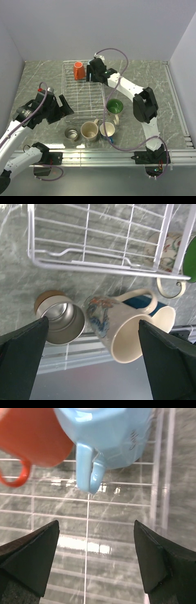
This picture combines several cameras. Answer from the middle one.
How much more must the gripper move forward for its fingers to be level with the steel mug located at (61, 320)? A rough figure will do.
9 cm
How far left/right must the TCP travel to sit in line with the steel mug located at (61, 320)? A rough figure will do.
Left by 7 cm
